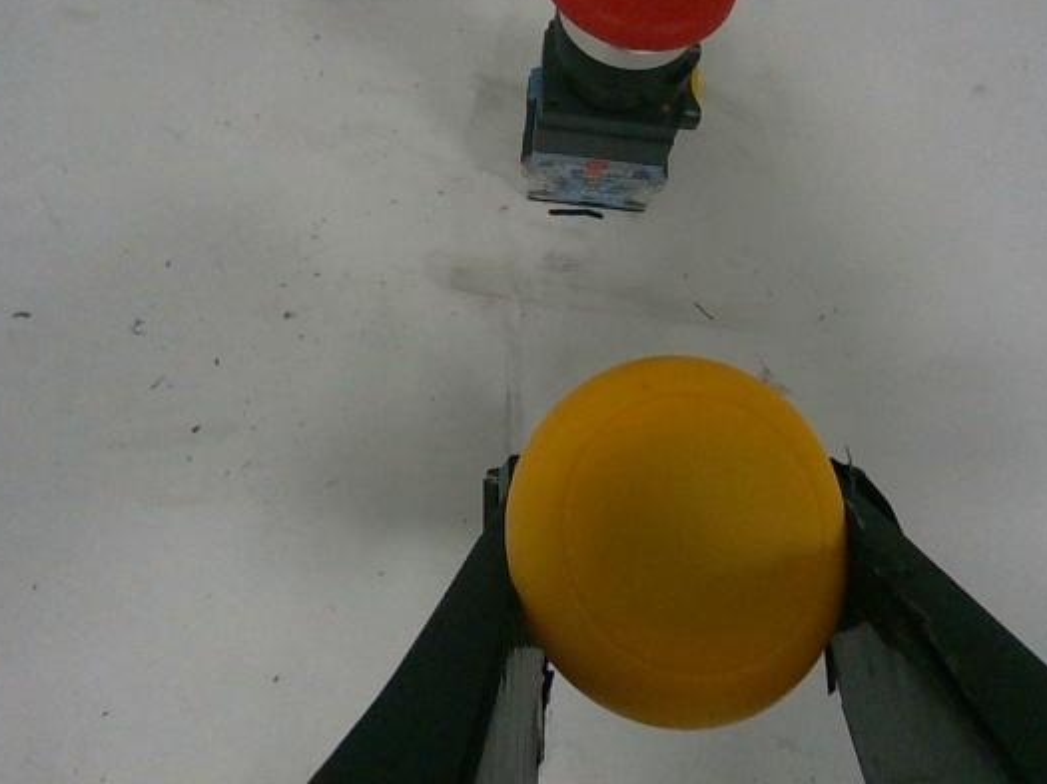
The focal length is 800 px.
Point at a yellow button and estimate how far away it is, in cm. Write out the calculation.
Pixel: (679, 509)
Opposite edges: (676, 358), (676, 727)
Size in pixels = 727 - 358 = 369 px
True size ≈ 3.8 cm
Depth = focal length * true size / size in pixels = 800 * 3.8 / 369 = 8.2 cm
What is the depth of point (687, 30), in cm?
15.0
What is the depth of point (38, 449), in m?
0.179
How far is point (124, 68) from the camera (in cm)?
21.2
